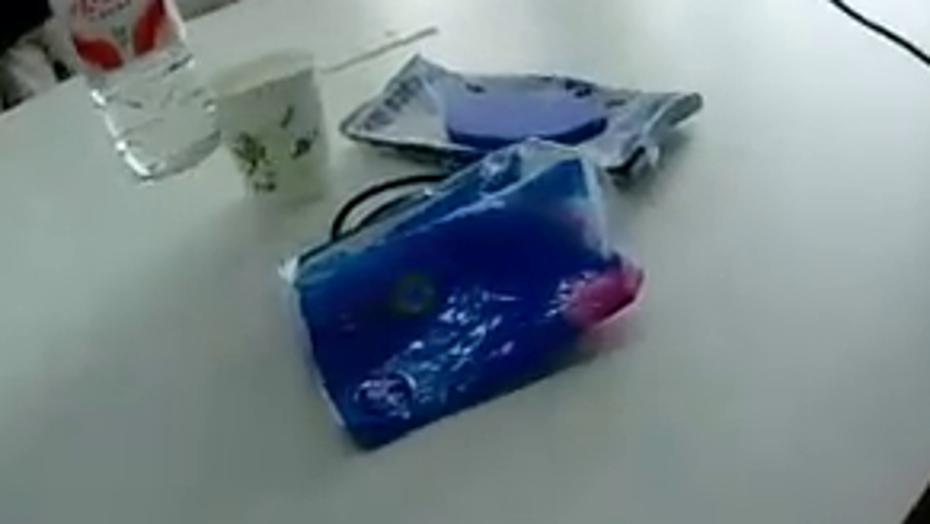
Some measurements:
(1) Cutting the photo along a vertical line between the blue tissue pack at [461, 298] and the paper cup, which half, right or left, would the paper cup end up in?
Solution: left
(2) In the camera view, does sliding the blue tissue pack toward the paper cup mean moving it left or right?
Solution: left
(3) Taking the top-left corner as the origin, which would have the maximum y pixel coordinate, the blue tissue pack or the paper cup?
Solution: the blue tissue pack
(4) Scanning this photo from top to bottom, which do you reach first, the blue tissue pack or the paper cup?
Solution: the paper cup
